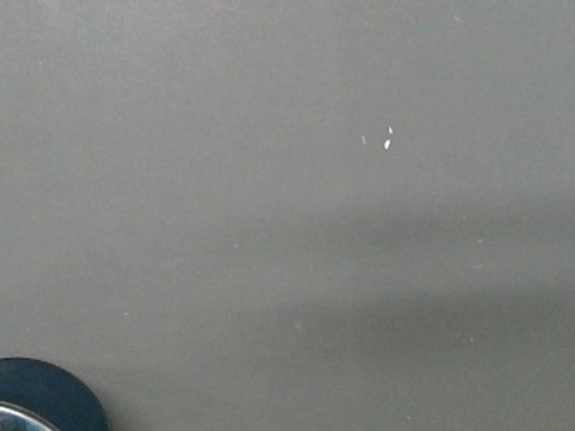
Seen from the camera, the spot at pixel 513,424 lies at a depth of fifty-nine centimetres.
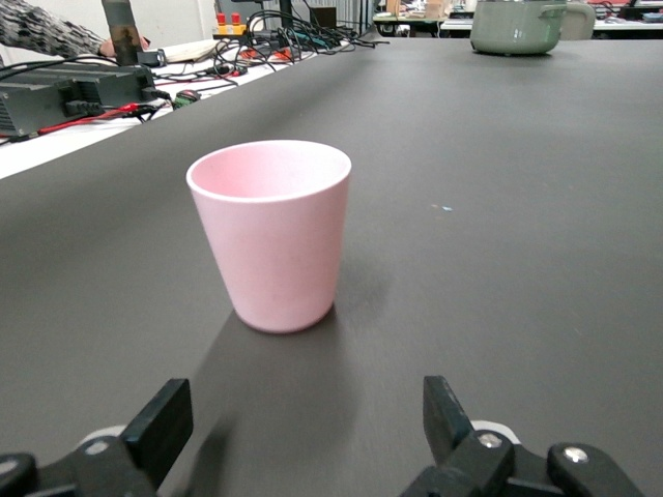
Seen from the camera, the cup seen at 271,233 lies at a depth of seventeen centimetres.
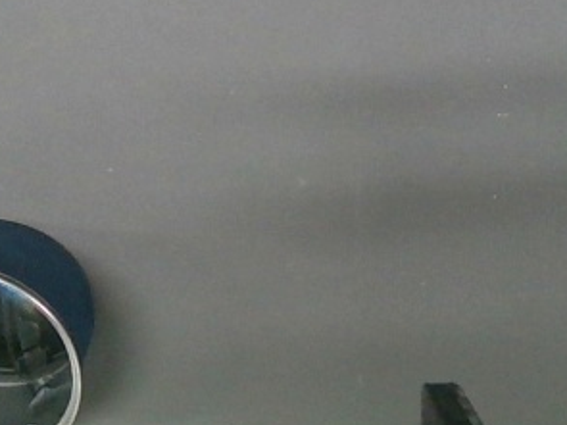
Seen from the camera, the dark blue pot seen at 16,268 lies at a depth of fifty-one centimetres.
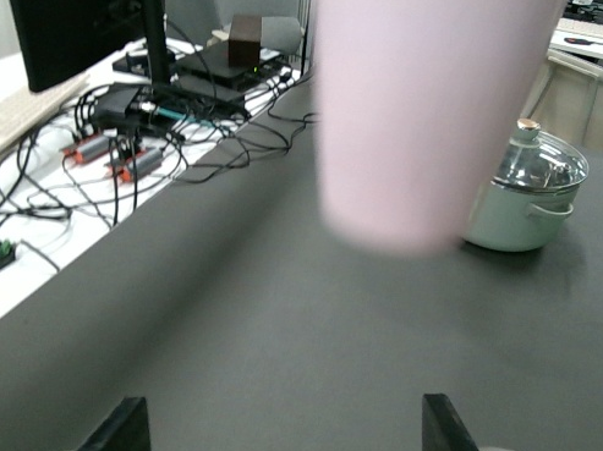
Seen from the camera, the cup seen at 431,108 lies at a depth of twenty-four centimetres.
